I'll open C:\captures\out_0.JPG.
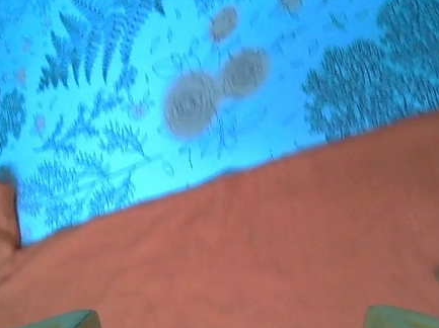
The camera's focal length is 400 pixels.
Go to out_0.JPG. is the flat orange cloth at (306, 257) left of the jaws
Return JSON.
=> {"result": false}
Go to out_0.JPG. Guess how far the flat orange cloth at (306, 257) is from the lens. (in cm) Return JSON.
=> {"result_cm": 20.7}
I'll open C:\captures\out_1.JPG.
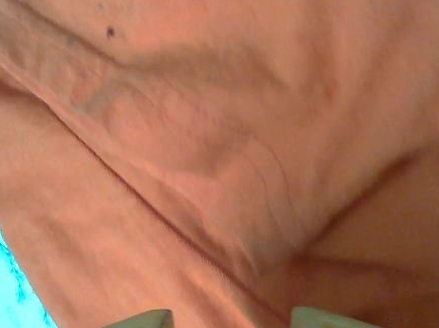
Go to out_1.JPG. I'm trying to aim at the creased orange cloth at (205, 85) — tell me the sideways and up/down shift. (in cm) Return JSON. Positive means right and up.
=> {"right_cm": -0.8, "up_cm": 4.5}
